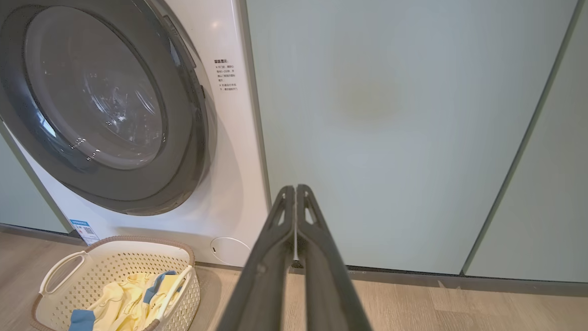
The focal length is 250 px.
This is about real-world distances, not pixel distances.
Distance of the spot at column 211, row 285 relative to the spot at column 378, row 165? No need to be exact.
about 0.52 m
Camera distance of the spot at column 381, row 211? No need to be exact.
about 0.48 m
Given the spot at column 433, row 298 and the spot at column 477, row 218, return the one farther from the camera.
the spot at column 433, row 298
Does the spot at column 243, row 219 or the spot at column 378, row 165 sit farther from the camera?
the spot at column 243, row 219
